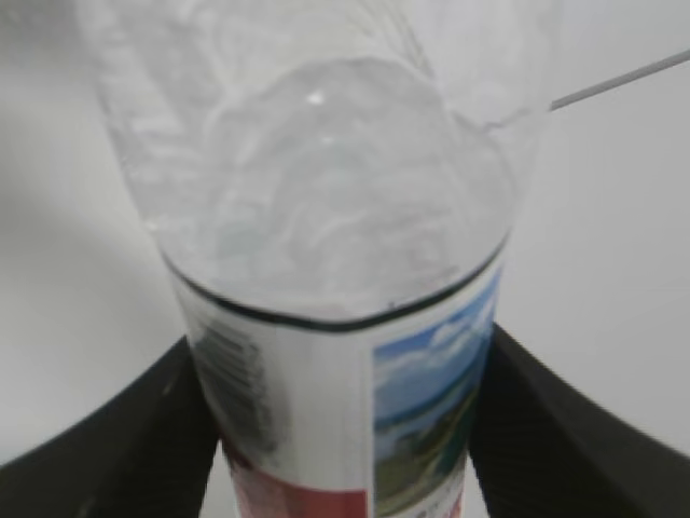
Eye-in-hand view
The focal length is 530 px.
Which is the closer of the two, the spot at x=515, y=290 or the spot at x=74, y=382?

the spot at x=74, y=382

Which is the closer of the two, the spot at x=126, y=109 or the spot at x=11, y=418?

the spot at x=11, y=418

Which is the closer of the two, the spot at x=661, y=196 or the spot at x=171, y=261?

the spot at x=171, y=261

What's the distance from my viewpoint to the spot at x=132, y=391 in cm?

8.7 centimetres

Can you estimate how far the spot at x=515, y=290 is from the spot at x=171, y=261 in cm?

20.2 centimetres

